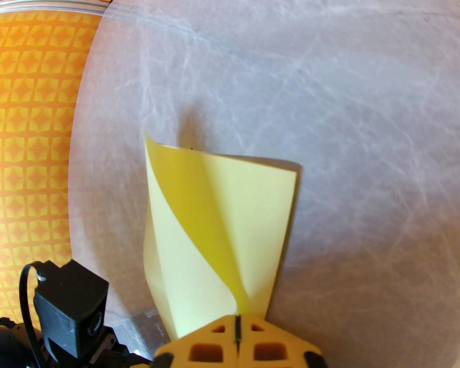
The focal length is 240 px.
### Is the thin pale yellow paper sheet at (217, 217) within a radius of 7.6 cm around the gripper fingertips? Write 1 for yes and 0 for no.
1

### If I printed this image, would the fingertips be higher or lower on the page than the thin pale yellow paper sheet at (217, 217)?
lower

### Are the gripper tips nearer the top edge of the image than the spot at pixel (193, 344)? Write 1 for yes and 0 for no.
1

